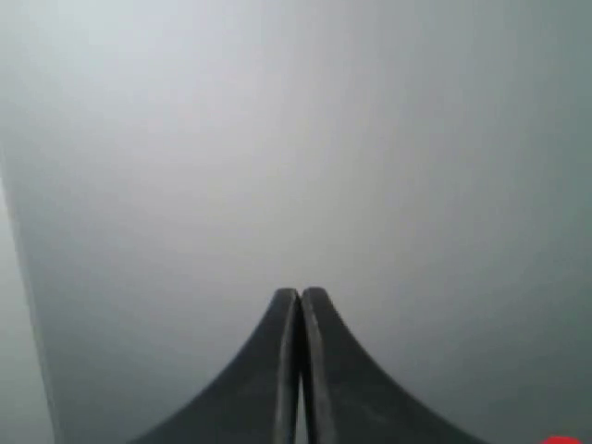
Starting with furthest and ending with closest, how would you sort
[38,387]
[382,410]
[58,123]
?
[38,387] > [58,123] > [382,410]

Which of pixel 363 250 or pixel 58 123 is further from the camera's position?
pixel 363 250

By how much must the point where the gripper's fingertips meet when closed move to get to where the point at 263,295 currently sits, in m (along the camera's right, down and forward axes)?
(-0.059, 0.143, 0.722)

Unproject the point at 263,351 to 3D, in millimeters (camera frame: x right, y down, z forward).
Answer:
(-6, 28, 85)

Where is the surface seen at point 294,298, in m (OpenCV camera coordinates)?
(0.000, 0.024, 0.112)

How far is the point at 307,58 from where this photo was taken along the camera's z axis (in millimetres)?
768

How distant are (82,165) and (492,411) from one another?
0.922 metres

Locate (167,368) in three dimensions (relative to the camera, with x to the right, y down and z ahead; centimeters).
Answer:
(-23.2, 30.8, 84.3)

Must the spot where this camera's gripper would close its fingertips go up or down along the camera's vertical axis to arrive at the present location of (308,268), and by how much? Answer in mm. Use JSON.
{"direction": "down", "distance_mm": 94}

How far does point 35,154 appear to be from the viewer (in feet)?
2.437

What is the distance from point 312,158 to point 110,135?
1.108ft

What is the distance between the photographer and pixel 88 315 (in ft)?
2.659

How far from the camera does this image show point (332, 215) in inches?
32.70

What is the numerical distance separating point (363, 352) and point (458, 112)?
2.663 feet

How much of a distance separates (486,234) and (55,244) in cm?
77.8

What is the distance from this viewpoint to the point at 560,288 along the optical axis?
917mm

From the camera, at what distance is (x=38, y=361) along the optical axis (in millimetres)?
817

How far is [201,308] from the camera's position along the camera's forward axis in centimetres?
83.2

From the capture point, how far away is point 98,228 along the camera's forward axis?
78.3 centimetres

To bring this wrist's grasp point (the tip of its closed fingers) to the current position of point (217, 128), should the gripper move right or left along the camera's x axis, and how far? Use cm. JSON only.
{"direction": "left", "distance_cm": 13.1}

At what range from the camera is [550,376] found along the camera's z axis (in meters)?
0.955

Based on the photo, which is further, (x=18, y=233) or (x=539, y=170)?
(x=539, y=170)

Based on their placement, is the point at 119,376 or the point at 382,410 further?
the point at 119,376

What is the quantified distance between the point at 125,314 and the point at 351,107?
54.1cm

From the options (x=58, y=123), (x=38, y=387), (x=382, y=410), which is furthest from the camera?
(x=38, y=387)

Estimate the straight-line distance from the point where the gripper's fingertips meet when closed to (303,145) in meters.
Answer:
0.691

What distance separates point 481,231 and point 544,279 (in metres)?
0.172
